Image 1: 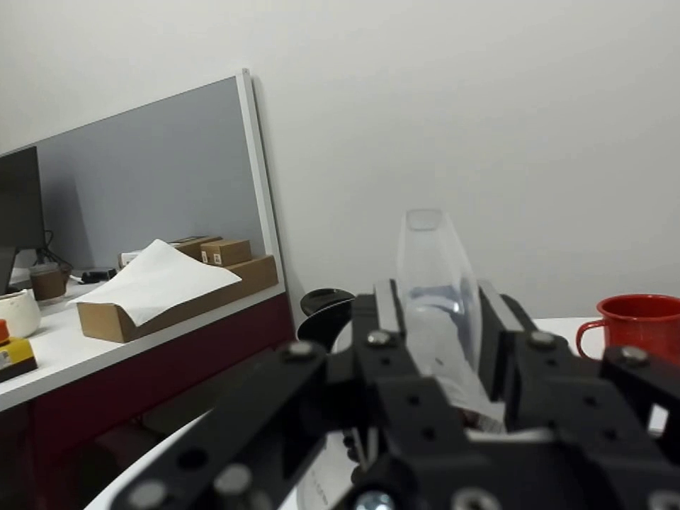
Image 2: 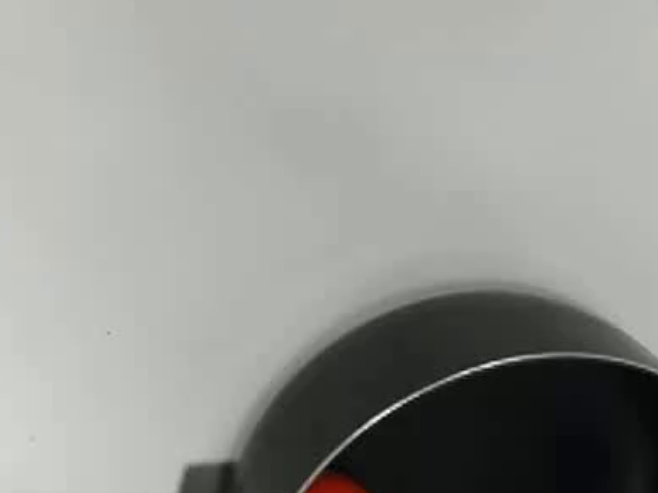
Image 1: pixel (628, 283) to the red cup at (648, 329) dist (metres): 0.4
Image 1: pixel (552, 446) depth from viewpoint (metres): 0.1
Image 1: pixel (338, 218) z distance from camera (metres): 1.2
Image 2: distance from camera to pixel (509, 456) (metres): 0.6
